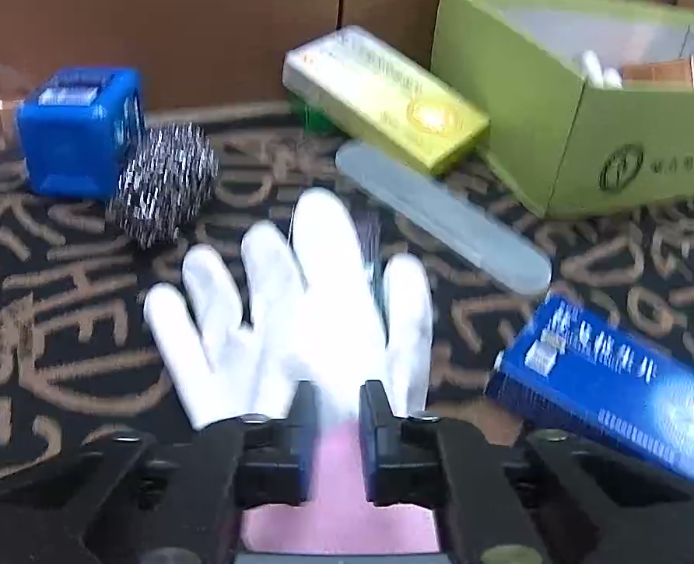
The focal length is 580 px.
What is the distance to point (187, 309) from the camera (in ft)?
0.753

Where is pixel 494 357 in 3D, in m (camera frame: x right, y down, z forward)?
(0.060, 0.031, 0.232)

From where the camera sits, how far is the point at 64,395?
0.193 metres

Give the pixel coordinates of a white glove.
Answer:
(292, 302)

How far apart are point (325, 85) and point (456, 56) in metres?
0.095

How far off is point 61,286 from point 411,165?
19.2 centimetres

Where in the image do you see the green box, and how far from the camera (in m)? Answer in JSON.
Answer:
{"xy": [682, 146], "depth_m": 0.300}

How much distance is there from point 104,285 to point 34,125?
3.59 inches

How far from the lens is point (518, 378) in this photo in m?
0.200

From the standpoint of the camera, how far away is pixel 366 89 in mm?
330

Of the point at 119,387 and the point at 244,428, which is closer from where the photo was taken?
the point at 244,428

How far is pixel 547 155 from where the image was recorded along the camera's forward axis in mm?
291

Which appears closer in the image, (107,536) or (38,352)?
(107,536)

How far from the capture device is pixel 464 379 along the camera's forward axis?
8.73 inches

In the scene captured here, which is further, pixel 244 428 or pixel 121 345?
pixel 121 345

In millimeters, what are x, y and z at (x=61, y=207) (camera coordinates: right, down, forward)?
(-148, -37, 272)

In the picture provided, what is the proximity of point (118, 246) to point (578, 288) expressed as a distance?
0.725 feet

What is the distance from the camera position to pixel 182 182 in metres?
0.250

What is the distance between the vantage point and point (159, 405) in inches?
7.78
